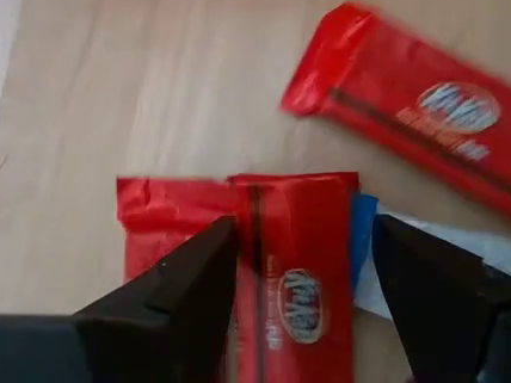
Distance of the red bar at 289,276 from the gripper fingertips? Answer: roughly 0.011 m
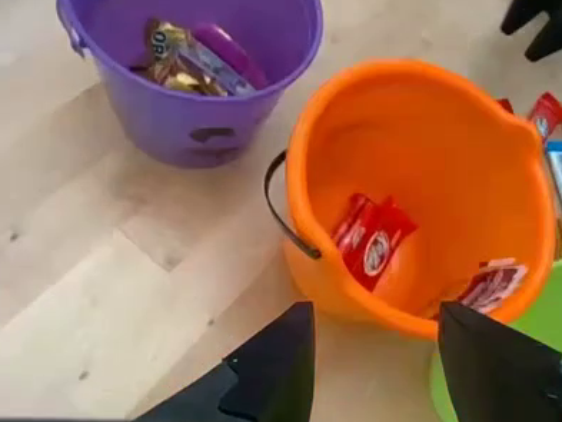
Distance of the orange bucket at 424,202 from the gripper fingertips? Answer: roughly 0.272 m
